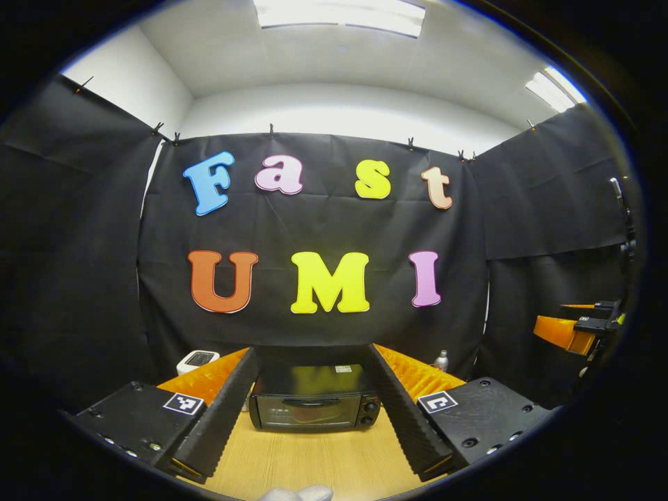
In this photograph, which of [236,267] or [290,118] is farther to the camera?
[290,118]

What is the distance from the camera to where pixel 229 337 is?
0.854 meters

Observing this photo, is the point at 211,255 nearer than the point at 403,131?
Yes

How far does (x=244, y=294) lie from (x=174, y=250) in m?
0.426

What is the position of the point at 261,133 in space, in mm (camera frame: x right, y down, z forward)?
(-397, -765, 1054)

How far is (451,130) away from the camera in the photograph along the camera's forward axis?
1.307 m

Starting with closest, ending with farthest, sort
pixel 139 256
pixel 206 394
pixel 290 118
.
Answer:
pixel 206 394, pixel 139 256, pixel 290 118

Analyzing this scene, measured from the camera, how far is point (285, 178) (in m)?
1.035

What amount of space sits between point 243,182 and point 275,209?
0.240m

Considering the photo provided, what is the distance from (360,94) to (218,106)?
106.1cm

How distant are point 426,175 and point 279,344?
1.285 m

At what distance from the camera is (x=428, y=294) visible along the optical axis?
41.20 inches

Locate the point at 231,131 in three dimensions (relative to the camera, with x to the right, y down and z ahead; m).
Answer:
(-0.609, -0.844, 1.075)

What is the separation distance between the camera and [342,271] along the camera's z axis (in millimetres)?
1019

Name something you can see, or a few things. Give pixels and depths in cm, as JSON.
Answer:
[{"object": "toaster oven", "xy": [311, 403], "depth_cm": 43.7}]

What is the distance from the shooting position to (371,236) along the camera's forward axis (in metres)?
1.073

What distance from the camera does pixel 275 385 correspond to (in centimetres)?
51.0

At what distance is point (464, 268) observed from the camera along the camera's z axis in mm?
1100
